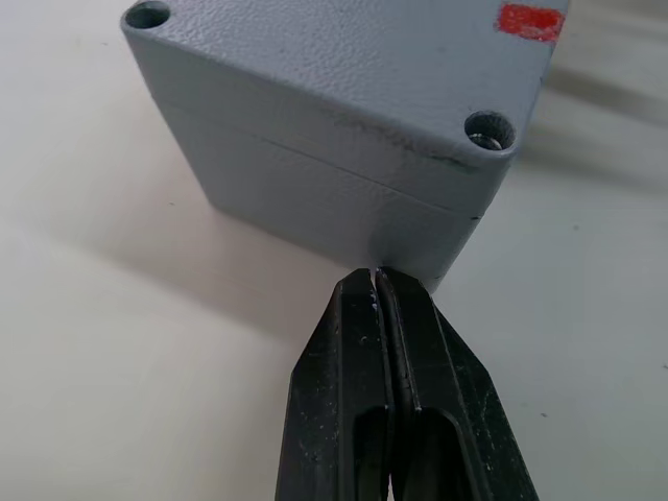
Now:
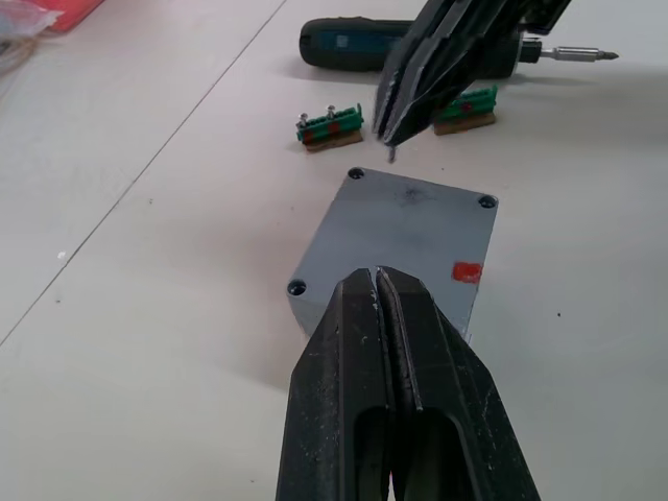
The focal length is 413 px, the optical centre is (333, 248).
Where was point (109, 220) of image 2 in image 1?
out of view
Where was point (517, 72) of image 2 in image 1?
out of view
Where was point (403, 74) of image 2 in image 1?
out of view
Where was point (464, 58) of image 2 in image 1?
moved
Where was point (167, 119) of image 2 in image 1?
out of view
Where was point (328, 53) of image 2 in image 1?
out of view
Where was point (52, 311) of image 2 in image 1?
out of view
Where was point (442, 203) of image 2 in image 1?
out of view
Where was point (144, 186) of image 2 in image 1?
out of view
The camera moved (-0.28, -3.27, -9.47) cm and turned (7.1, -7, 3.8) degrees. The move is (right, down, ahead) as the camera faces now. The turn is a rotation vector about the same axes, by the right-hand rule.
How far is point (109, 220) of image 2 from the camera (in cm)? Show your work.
Match in image 1: out of view, so can't triangulate
Depth ≈ 28.6 cm
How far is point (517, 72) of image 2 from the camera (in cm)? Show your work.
Match in image 1: out of view, so can't triangulate
Depth ≈ 31.7 cm
